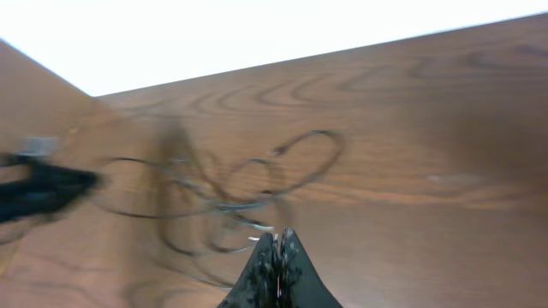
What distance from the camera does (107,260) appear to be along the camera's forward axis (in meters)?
0.640

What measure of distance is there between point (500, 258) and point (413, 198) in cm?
12.7

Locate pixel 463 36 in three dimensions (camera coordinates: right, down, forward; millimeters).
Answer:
(358, -217, 512)

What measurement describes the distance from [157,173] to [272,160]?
1.037 ft

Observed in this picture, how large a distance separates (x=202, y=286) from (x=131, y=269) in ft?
0.642

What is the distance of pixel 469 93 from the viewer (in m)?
0.465

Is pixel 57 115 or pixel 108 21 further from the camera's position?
pixel 57 115

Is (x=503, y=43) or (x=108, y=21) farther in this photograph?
(x=108, y=21)

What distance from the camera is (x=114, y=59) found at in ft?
2.616

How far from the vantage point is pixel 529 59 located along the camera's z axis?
0.448 m

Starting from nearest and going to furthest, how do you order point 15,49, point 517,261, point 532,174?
point 517,261 → point 532,174 → point 15,49

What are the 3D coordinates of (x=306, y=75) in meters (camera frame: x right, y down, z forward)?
(0.078, -0.175, 0.629)

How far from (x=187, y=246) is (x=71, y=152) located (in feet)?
2.022

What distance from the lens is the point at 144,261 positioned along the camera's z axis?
1.955 ft

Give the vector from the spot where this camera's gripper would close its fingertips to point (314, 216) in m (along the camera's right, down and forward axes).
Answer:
(0.076, 0.076, 0.391)

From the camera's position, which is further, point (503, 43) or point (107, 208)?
point (107, 208)

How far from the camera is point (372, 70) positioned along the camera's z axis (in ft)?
1.848

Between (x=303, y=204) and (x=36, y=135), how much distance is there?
893 mm

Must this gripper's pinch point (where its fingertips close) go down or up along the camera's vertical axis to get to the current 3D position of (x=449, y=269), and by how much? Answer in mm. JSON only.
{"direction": "down", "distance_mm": 125}

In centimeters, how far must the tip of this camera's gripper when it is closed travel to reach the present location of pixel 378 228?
39.0

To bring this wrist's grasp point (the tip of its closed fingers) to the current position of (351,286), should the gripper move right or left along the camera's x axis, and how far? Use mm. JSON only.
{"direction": "right", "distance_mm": 121}

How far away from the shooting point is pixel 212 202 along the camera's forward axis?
0.588 meters

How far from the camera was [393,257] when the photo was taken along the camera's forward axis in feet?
1.348

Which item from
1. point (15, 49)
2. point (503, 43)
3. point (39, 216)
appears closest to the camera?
point (39, 216)

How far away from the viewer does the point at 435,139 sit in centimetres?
45.7

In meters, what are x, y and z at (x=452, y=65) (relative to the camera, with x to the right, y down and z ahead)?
(0.327, -0.158, 0.498)

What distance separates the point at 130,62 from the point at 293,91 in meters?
0.499
